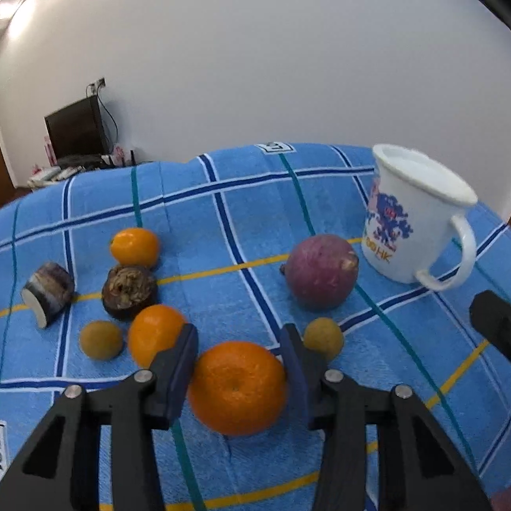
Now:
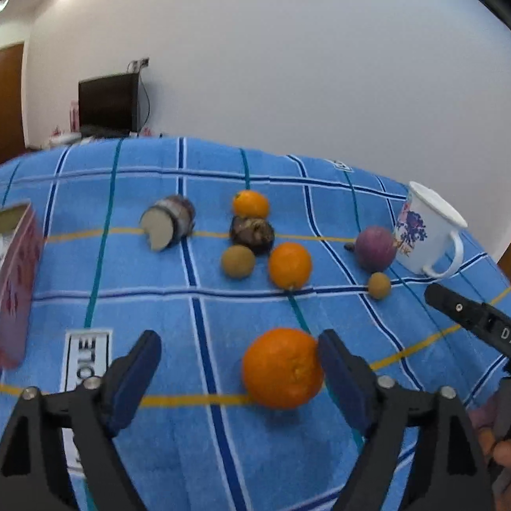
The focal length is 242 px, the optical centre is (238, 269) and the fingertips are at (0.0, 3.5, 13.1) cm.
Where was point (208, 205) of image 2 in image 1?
[98, 255]
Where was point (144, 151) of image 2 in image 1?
[35, 209]
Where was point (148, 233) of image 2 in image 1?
[34, 311]
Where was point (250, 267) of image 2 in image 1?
[115, 343]
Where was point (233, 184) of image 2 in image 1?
[120, 221]
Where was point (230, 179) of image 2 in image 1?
[117, 216]
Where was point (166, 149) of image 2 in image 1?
[54, 199]
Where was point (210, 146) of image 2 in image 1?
[97, 179]
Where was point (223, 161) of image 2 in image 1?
[110, 193]
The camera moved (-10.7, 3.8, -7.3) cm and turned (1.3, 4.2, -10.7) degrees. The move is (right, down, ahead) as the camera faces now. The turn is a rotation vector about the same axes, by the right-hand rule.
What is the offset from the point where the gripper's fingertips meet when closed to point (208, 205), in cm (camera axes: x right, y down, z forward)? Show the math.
Match in image 1: (98, 255)
Lens distortion: too large to triangulate
Depth by eye ≈ 25.5 cm
Right of the camera ≈ -3.2 cm
Down from the camera ≈ -7.0 cm
From the fingertips = (right, down, depth) − fingertips = (-3.2, -7.0, 25.5) − (0.0, 3.5, 13.1) = (-3.2, -10.5, 12.4) cm
Between the fingers? no
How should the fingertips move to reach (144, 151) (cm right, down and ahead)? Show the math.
Match in image 1: (35, 209)
Lens distortion: too large to triangulate
Depth by eye ≈ 24.7 cm
Right of the camera ≈ -11.1 cm
Down from the camera ≈ -14.0 cm
From the fingertips = (right, down, depth) − fingertips = (-11.1, -14.0, 24.7) − (0.0, 3.5, 13.1) = (-11.1, -17.5, 11.6) cm
Between the fingers? no
